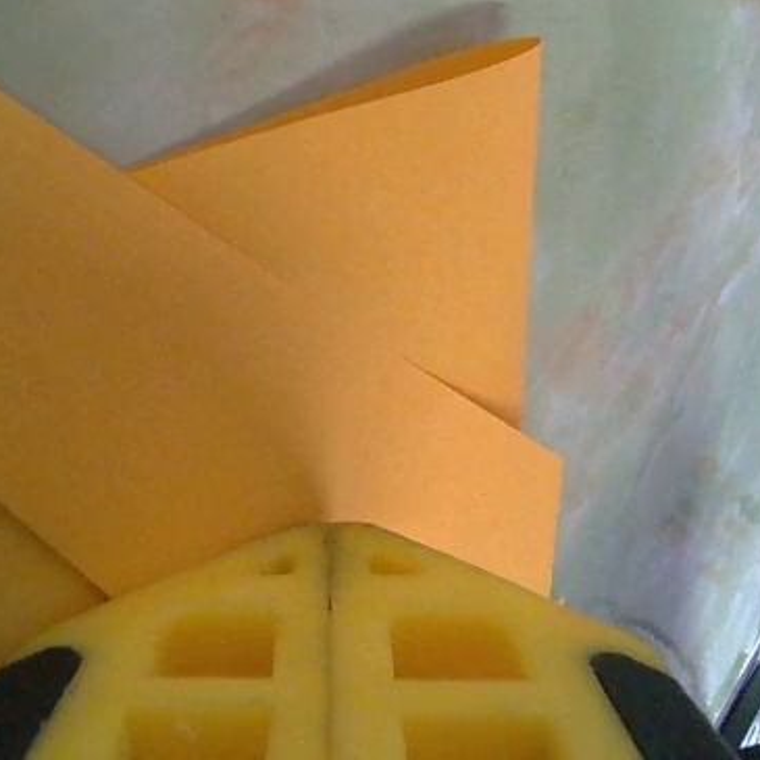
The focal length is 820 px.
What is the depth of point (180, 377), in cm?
7.3
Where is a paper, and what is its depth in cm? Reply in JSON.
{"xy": [161, 404], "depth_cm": 7.2}
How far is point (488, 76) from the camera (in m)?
0.093
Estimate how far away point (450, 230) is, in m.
0.097
